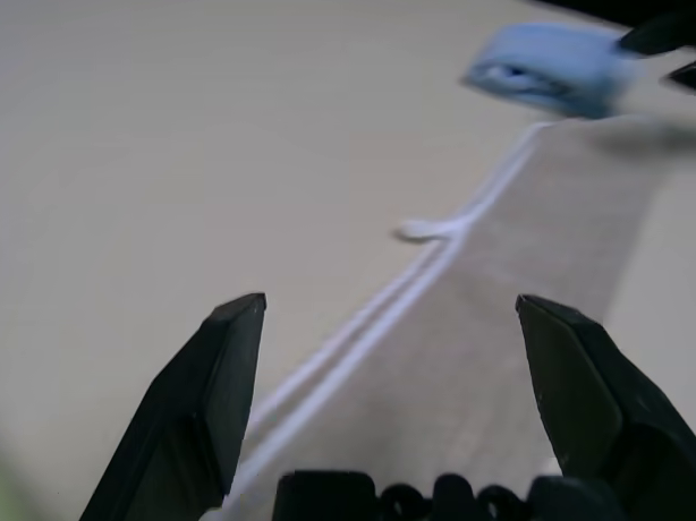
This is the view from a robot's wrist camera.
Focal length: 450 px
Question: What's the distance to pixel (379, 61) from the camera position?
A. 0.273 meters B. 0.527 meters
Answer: B. 0.527 meters

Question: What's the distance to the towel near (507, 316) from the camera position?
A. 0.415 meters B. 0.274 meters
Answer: B. 0.274 meters

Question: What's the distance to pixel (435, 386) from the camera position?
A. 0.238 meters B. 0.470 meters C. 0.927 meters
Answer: A. 0.238 meters

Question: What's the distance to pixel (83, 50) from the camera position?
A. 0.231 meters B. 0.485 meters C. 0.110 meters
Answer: B. 0.485 meters

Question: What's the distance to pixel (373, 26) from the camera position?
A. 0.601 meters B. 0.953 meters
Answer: A. 0.601 meters

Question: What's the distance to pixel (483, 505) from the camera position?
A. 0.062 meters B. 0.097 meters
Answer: A. 0.062 meters

